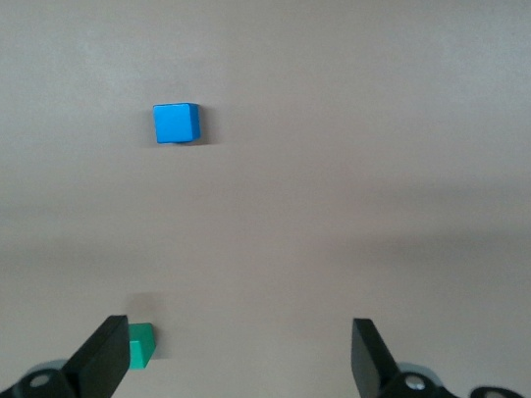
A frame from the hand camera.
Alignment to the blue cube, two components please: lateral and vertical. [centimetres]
It needs 10.6 cm to the left and 10.7 cm up.
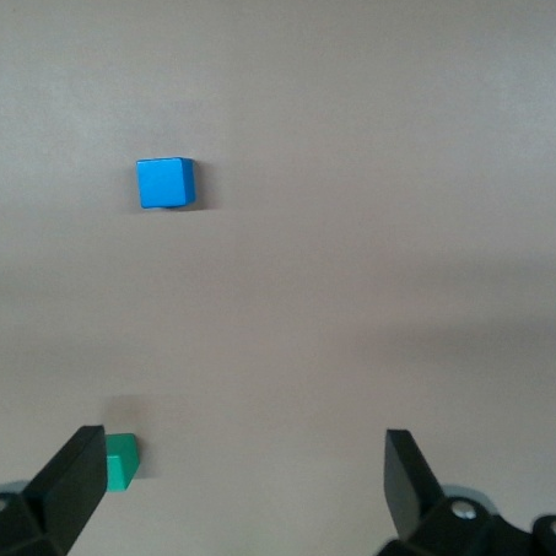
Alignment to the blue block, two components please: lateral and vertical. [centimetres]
It needs 10.5 cm to the left and 11.0 cm up.
